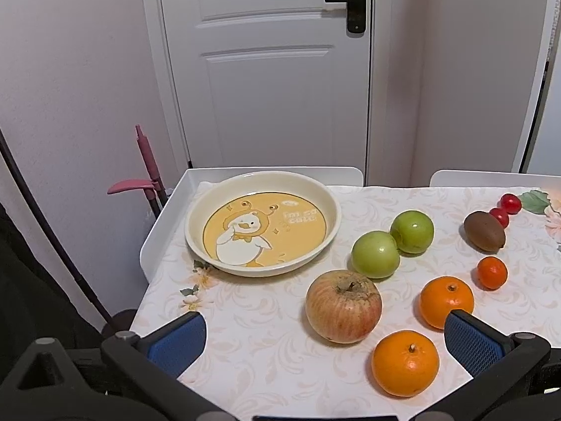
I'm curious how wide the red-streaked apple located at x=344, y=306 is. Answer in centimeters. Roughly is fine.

7

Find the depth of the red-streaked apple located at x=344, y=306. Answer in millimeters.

324

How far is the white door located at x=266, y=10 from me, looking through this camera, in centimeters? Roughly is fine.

113

